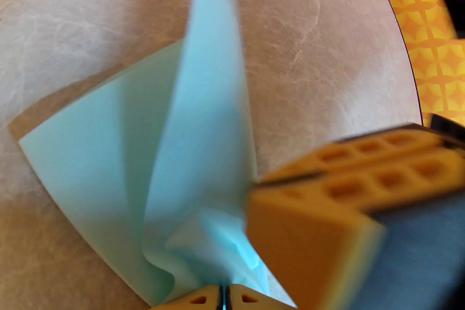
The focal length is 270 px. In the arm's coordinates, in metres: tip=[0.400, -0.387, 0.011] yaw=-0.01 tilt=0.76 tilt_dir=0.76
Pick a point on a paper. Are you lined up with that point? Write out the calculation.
Paper: pixel (148, 163)
Where the gripper would land if lowered straight down: (202, 280)
Offset right in the image ≈ -0.021 m
Offset up in the image ≈ 0.044 m
Image right, in the arm's axes = (cos(yaw), sin(yaw)) = (cos(-0.01), sin(-0.01)) = (1.000, -0.010)
Image up, in the arm's axes = (-sin(yaw), cos(yaw)) = (0.010, 1.000)
Move = offset right × image right + offset up × image up = -0.021 × (1.000, -0.010) + 0.044 × (0.010, 1.000) = (-0.021, 0.044) m
Goal = tip + move = (0.400, -0.387) + (-0.021, 0.044) = (0.379, -0.343) m
Length of the move = √((-0.021)² + 0.044²) = 0.049 m
Lined up (within 0.02 m)? 0.049 ≥ 0.02, so no
